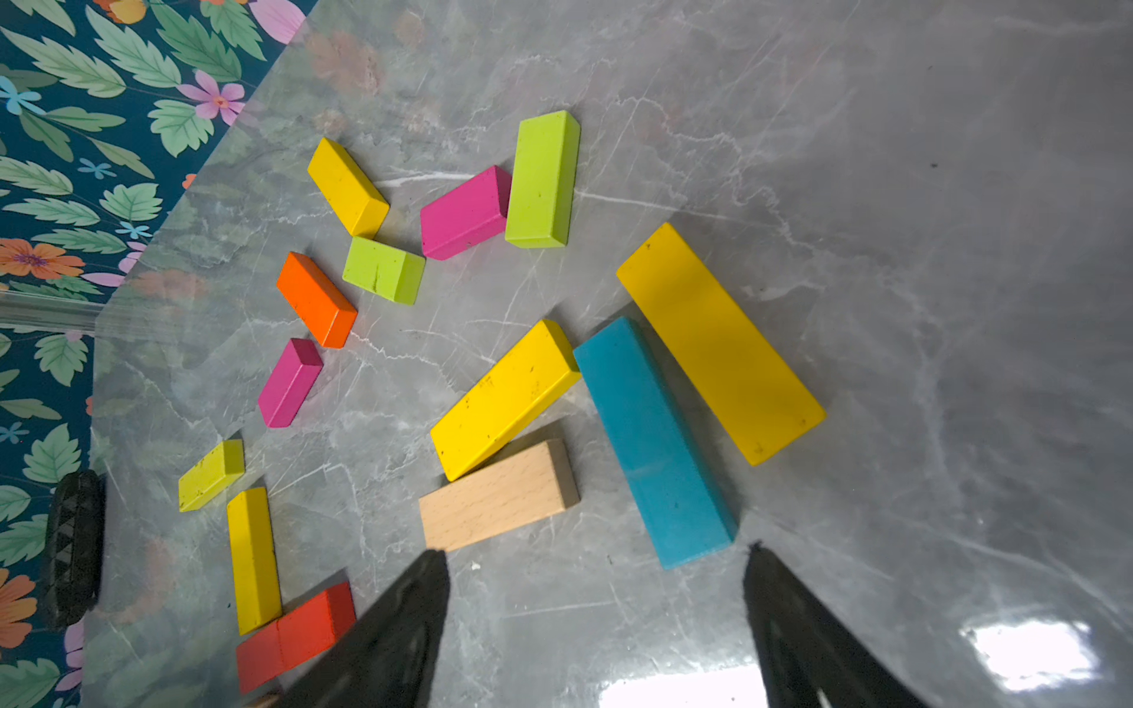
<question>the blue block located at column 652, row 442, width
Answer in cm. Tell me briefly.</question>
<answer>My estimate is 3.0 cm.</answer>
